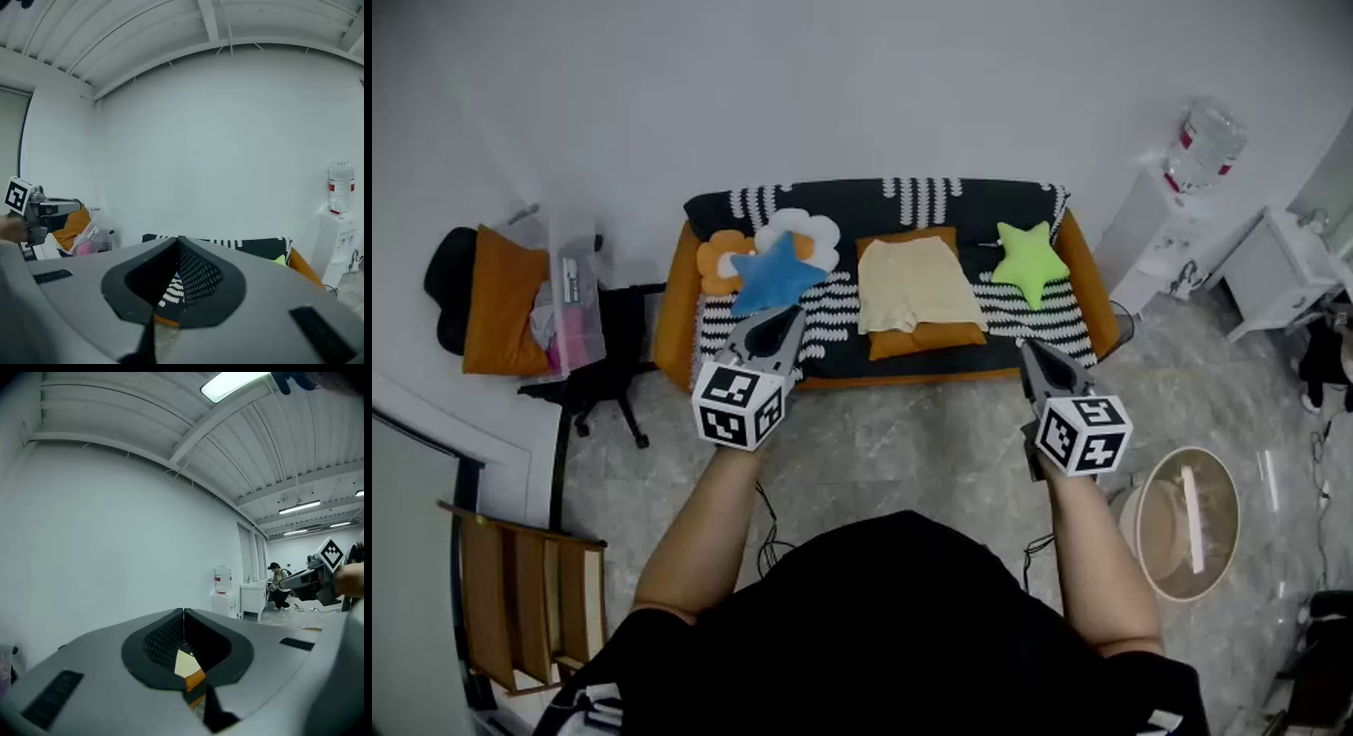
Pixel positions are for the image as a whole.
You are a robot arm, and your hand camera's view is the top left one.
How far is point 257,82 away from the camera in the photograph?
91.6cm

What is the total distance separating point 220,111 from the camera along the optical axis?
3.521ft

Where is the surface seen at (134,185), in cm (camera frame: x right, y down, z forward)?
(-58.9, 4.6, 143.3)

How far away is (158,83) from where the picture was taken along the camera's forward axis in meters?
1.288

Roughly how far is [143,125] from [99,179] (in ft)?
3.664

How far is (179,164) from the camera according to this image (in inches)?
48.63

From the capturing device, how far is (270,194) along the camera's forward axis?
37.66 inches

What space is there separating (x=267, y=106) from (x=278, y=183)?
0.762 metres

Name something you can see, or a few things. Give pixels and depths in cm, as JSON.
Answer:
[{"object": "striped cover", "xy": [174, 290], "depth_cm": 78.6}]

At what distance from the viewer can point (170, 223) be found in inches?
50.82

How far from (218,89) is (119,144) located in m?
1.439

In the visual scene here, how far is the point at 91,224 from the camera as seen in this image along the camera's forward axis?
1.026 metres

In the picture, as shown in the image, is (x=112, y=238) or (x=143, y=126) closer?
(x=143, y=126)

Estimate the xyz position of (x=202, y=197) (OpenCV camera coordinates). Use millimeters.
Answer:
(208, 154, 1168)

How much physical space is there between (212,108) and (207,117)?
11.9 centimetres

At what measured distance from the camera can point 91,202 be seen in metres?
1.504

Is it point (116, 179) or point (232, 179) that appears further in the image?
point (116, 179)

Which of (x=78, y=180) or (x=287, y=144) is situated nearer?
(x=287, y=144)
